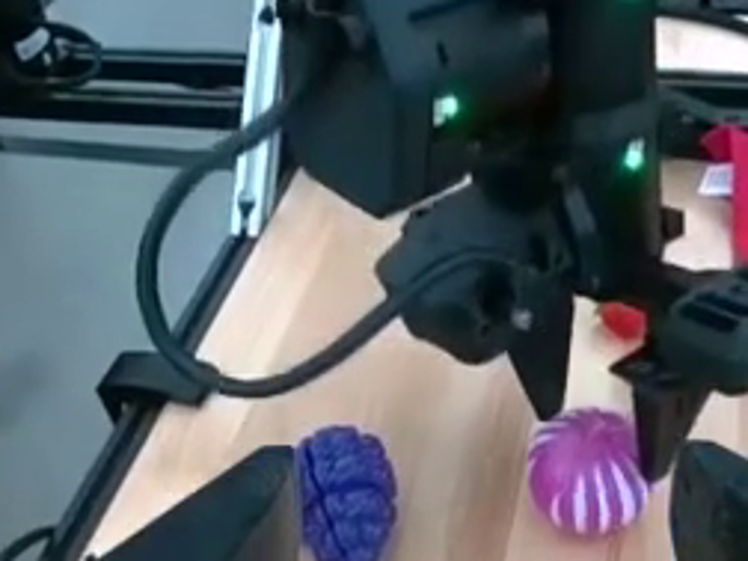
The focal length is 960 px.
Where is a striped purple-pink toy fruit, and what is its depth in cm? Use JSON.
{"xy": [580, 467], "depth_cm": 38.7}
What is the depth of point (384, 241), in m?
0.564
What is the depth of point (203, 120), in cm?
67.2
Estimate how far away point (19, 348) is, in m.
1.747
